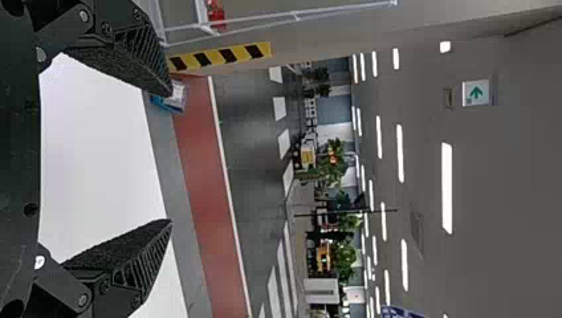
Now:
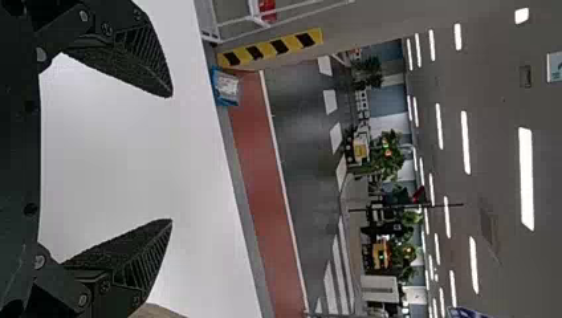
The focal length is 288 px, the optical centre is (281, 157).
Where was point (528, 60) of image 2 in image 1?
[449, 84]
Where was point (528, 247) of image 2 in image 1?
[448, 249]
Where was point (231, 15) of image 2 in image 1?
[178, 21]
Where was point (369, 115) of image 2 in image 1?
[316, 123]
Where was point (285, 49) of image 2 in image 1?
[233, 59]
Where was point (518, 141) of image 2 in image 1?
[441, 154]
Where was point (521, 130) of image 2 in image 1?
[443, 145]
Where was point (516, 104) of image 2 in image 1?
[440, 122]
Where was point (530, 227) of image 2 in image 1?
[449, 231]
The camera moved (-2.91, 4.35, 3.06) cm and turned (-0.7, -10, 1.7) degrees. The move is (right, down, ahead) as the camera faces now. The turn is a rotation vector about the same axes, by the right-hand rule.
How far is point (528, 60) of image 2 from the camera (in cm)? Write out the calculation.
Match in image 1: (449, 84)
Lens distortion: small
Corrected for the turn = (449, 84) rotated by (0.7, 10, -1.7) degrees = (523, 64)
Parallax in x = 523 - 528 = -5 px, too small to triangulate
Depth by eye ≈ 309.9 cm
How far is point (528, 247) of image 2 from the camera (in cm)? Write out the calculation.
Match in image 1: (448, 249)
Lens distortion: small
Corrected for the turn = (448, 249) rotated by (0.7, 10, -1.7) degrees = (526, 251)
Parallax in y = 251 - 247 = 4 px, too small to triangulate
Depth by eye ≈ 359.3 cm
